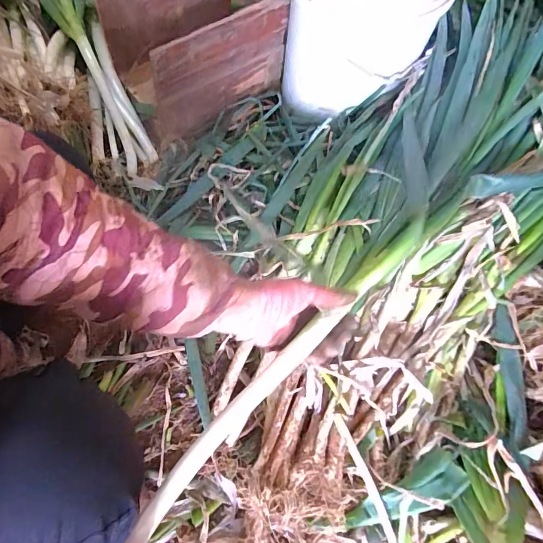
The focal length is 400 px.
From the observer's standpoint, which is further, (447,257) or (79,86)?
(79,86)

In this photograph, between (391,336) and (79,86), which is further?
(79,86)

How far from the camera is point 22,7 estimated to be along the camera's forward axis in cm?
82.9

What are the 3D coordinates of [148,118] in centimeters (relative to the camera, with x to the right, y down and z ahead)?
(-29.7, -35.7, 90.4)

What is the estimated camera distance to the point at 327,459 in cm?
60.2

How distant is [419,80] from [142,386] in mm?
772

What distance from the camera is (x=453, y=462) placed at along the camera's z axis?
578 mm

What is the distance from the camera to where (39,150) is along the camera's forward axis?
308mm

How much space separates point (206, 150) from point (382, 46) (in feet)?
1.258

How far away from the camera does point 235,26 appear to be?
800 mm

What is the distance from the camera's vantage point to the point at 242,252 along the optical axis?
0.796 meters

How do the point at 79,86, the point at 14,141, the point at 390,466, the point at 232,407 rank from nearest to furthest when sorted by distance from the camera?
the point at 14,141, the point at 232,407, the point at 390,466, the point at 79,86

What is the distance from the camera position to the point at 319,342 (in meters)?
0.506

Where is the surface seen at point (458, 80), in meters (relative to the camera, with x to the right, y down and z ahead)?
(0.320, -0.341, 0.801)

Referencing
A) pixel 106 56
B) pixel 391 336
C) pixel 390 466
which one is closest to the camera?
pixel 390 466

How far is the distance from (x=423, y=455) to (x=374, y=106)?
66.7cm

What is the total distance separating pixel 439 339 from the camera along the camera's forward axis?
672mm

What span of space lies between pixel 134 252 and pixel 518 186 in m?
0.580

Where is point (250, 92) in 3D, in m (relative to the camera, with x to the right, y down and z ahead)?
(-0.065, -0.429, 0.978)

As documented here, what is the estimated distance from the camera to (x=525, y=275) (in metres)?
0.681

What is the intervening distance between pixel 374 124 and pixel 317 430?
1.929ft

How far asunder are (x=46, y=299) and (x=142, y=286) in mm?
88

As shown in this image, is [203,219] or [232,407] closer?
[232,407]
